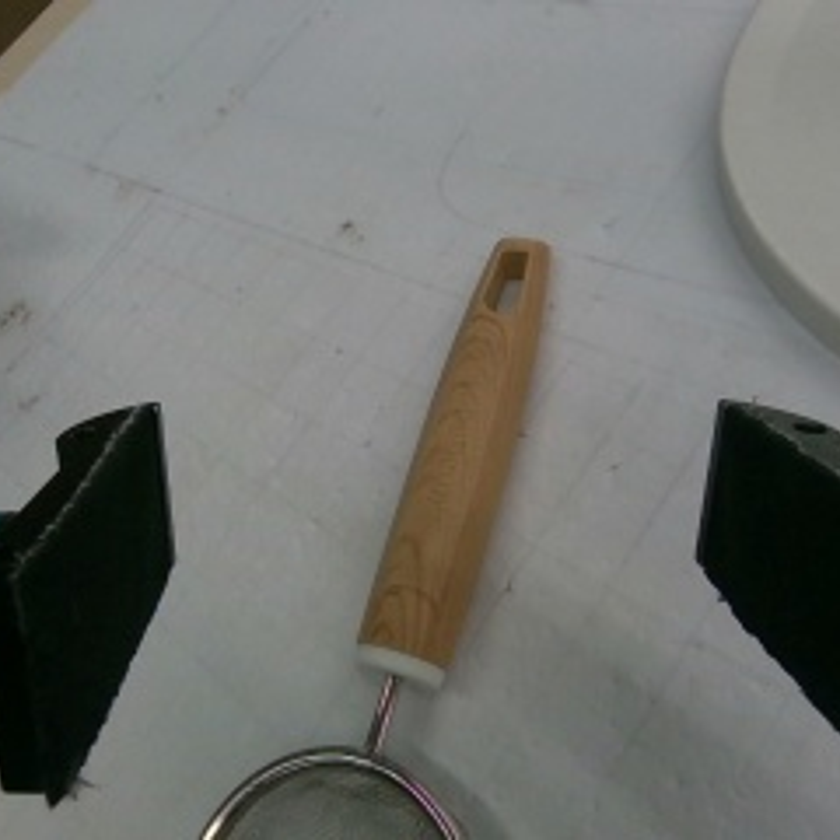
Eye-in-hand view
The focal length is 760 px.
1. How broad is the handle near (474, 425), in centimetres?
around 2.1 centimetres
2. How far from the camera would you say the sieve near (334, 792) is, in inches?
around 6.7 inches
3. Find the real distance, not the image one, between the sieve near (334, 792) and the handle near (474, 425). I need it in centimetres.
around 8.9 centimetres
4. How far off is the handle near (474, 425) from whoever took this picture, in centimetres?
around 18.2 centimetres
